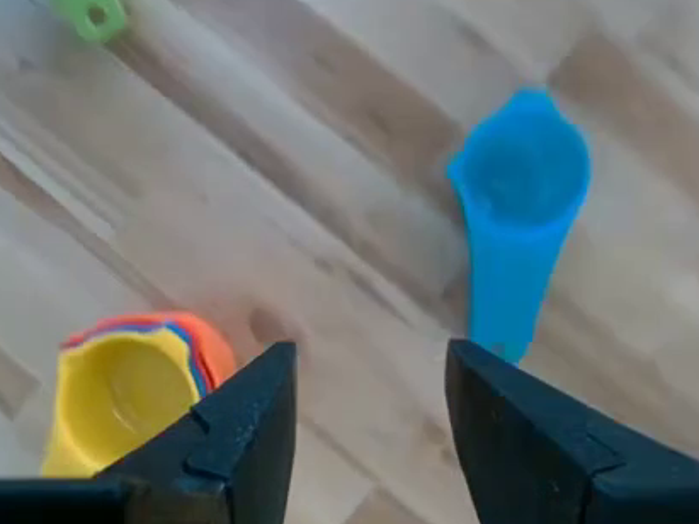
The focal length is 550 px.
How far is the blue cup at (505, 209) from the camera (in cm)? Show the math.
Real size ~ 10.7 cm
Edge pixels: (469, 306), (548, 98)
Size in the image = sqrt((548 - 469)**2 + (306 - 98)**2) = 222 px
Distance from the camera = focal length * real size / size in the image = 550 * 10.7 / 222 = 26.5 cm
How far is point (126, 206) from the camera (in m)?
0.32
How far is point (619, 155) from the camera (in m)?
0.29
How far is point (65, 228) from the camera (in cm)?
32.3
